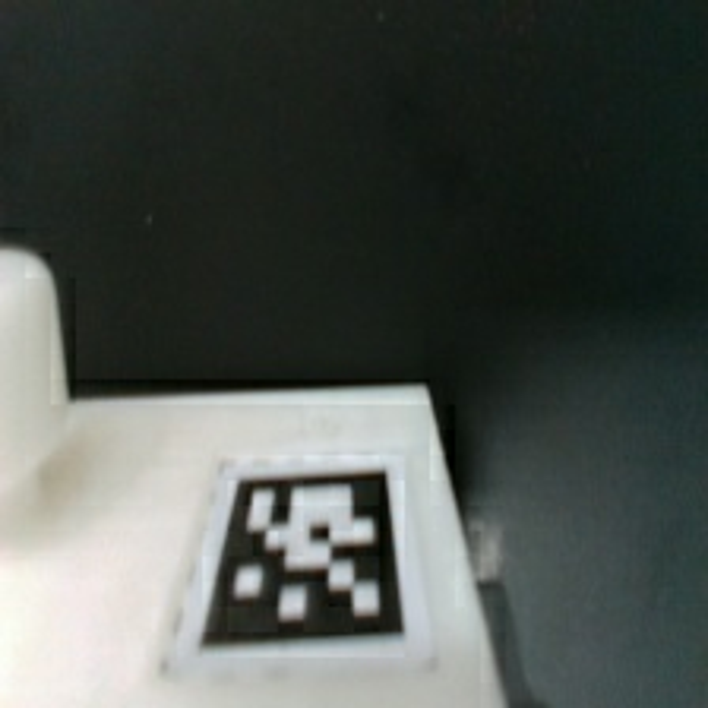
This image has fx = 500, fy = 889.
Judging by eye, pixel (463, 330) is 83 mm from the camera.
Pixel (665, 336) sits 84 mm from the camera.
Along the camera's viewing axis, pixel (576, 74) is 76 mm out.
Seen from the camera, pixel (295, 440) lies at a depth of 82 mm.
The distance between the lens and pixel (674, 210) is 80 mm.
